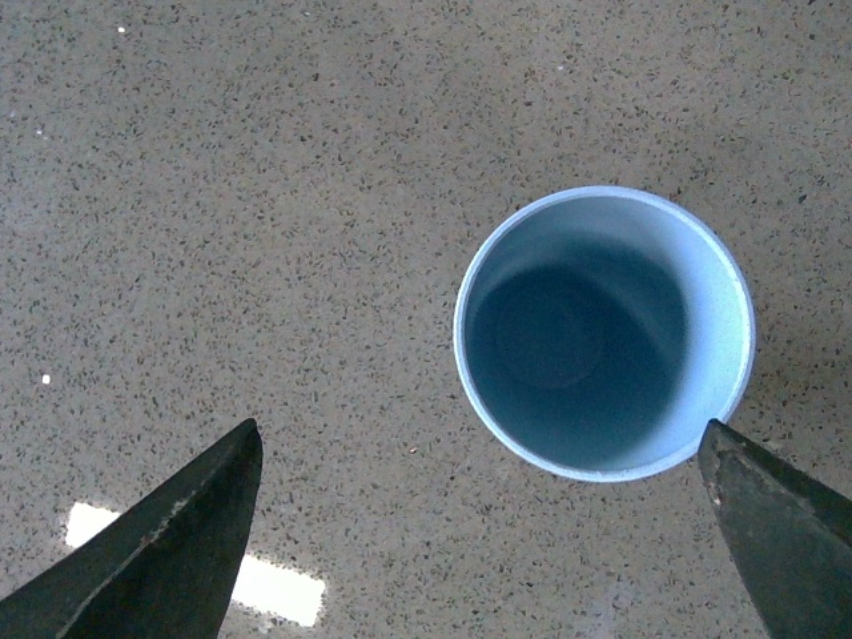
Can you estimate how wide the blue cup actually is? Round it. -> 8 centimetres.
